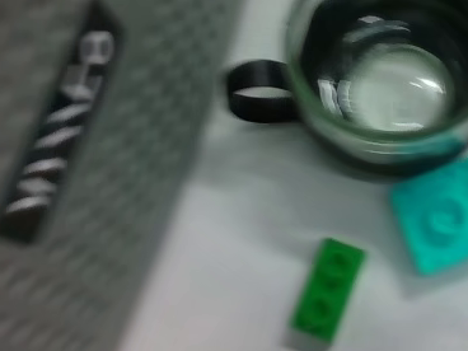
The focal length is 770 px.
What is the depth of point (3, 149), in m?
0.162
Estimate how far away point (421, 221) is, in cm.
26.2
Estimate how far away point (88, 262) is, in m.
0.212
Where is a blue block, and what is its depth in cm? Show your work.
Position in the image: (449, 220)
Edge pixels: (430, 172), (465, 259)
Size in pixels = √((465 − 430)² + (259 − 172)²) = 94 px
Actual size ≈ 3.2 cm
Depth = focal length × actual size ÷ size in pixels = 770 × 3.2 ÷ 94 = 26.2 cm
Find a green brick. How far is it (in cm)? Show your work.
Position in the image: (319, 312)
Edge pixels: (310, 334), (346, 244)
Size in pixels = √((346 − 310)² + (334 − 244)²) = 97 px
Actual size ≈ 3.1 cm
Depth = focal length × actual size ÷ size in pixels = 770 × 3.1 ÷ 97 = 24.6 cm
